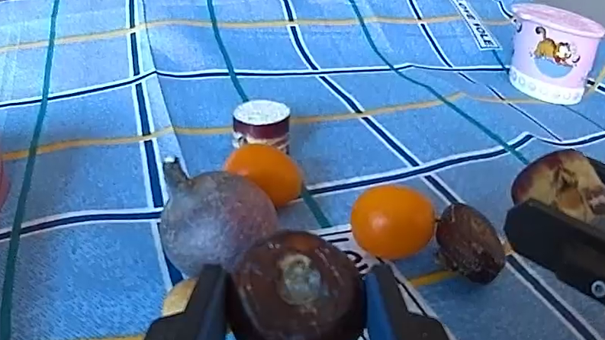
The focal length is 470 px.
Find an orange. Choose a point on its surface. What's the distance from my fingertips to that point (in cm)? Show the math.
Where the fingertips would meet: at (294, 281), depth: about 13.1 cm
Orange: at (391, 218), depth: about 20.2 cm
Ahead = object depth - fingertip depth = 20.2 - 13.1 = 7.1 cm
Right of the fingertips: about 4.3 cm
Down from the fingertips: about -0.9 cm
Distance = sqrt(ahead^2 + right^2 + down^2) = sqrt(7.1^2 + 4.3^2 + (-0.9)^2) = 8.3 cm
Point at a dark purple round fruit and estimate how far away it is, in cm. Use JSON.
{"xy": [298, 297], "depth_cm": 10.9}
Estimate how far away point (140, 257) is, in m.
0.200
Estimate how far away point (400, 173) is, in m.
0.278
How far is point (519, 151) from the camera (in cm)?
30.1
